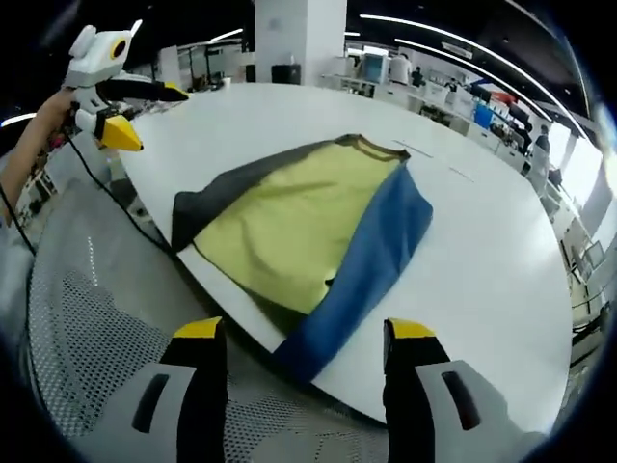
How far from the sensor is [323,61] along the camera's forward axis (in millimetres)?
2163

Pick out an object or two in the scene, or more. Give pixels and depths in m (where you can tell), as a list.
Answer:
- garment [308, 227]: 0.263 m
- white table [482, 241]

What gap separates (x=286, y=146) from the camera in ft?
1.414

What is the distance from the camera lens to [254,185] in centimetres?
28.2

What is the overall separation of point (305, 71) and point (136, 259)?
293.3 cm

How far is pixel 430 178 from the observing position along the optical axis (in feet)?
1.232

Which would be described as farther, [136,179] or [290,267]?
[136,179]

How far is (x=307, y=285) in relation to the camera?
165 mm

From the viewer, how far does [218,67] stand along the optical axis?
4.156 metres

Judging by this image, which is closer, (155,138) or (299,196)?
(299,196)

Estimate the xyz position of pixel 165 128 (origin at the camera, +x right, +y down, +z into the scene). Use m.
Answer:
(-0.555, -0.423, 0.602)

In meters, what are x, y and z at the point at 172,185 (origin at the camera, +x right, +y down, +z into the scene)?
(-0.256, -0.095, 0.332)

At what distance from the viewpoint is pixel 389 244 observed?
228mm

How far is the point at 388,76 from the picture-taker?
1.797 m

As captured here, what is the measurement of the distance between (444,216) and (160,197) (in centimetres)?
51.2

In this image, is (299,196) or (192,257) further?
(299,196)

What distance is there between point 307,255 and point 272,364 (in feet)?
0.392

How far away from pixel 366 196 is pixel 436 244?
0.132 m
